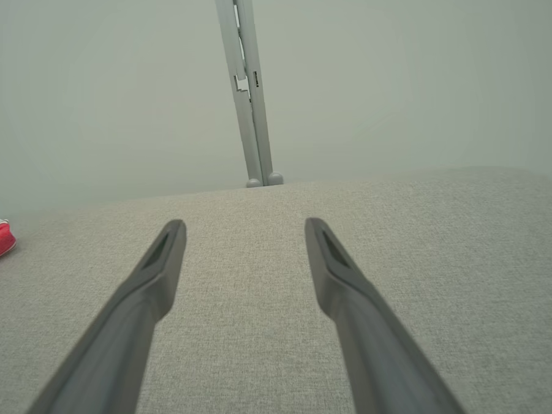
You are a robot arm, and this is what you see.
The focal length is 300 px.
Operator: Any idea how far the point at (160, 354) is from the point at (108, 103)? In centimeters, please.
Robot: About 66.0 centimeters
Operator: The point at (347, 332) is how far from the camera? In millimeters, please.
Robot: About 75 millimeters
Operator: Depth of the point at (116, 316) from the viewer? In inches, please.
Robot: About 2.6 inches
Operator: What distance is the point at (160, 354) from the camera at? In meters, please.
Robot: About 0.226 meters
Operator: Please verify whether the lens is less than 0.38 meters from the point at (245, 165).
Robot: No
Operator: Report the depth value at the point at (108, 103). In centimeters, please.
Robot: About 67.9 centimeters
